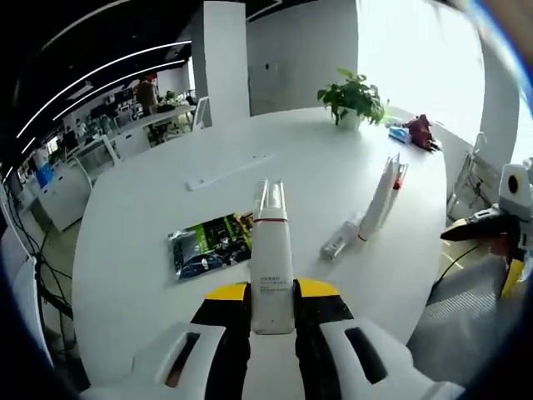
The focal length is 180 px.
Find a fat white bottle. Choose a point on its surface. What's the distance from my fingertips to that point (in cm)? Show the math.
Where the fingertips would meet: at (266, 267), depth ≈ 12.4 cm
Fat white bottle: at (271, 262), depth ≈ 10.7 cm
Forward = object depth - fingertip depth = 10.7 - 12.4 = -1.7 cm
Right of the fingertips ≈ 0.3 cm
Down from the fingertips ≈ -1.0 cm
Total distance = √(forward² + right² + down²) = √((-1.7)² + 0.3² + (-1.0)²) = 2.0 cm
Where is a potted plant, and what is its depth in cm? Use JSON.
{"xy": [354, 100], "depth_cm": 71.8}
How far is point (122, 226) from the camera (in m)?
0.34
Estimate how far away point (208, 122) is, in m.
2.53
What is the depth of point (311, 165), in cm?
53.4
